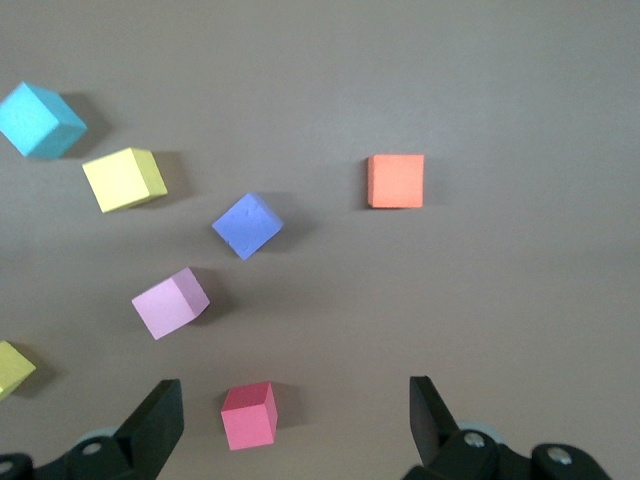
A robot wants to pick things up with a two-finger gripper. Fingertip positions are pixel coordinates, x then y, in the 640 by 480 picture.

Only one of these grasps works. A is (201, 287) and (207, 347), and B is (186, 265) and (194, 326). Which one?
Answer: B

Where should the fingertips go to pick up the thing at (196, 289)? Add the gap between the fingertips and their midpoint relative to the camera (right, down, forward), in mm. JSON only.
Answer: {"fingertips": [[158, 276], [190, 324]], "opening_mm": 77, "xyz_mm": [-196, 79, 512]}

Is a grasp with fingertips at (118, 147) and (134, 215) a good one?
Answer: Yes

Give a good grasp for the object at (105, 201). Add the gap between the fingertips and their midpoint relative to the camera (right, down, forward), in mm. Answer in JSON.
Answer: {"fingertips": [[109, 149], [144, 211]], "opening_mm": 87, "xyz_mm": [-249, -77, 490]}

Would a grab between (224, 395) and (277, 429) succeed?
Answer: Yes

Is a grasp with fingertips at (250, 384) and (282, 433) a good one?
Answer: Yes

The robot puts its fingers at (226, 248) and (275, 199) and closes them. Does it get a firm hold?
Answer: Yes

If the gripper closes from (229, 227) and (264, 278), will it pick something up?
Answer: No

